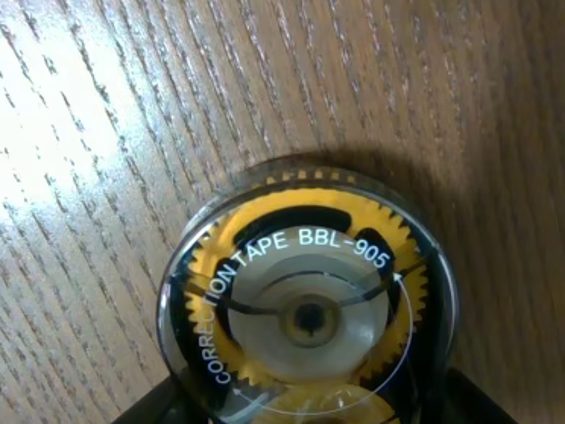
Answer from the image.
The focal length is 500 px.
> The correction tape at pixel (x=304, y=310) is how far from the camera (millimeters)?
I'd say 76 mm.
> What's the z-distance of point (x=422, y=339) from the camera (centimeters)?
I'd say 7.8 cm.
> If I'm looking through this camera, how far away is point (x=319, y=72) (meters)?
I'd say 0.080 m.
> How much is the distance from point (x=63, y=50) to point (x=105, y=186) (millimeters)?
Roughly 22 mm.
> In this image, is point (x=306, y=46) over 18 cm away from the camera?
no
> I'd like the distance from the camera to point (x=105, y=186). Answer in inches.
3.4 in or so.
